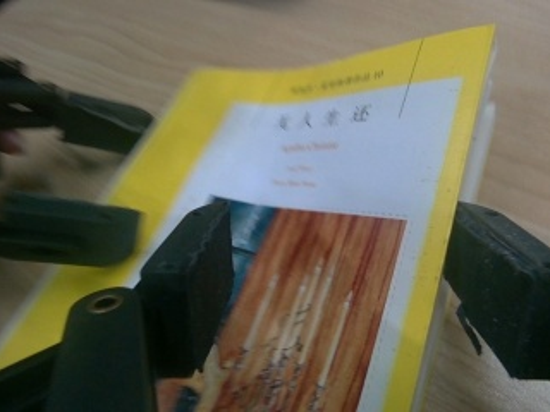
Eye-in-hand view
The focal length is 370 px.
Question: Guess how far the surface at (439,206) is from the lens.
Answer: 82 mm

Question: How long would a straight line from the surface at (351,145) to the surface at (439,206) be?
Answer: 48 mm

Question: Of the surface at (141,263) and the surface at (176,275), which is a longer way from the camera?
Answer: the surface at (141,263)

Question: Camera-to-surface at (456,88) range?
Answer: 107 mm

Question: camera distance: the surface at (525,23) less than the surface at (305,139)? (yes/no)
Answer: no

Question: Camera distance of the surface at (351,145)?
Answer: 123 mm

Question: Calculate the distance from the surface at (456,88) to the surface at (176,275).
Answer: 95 mm

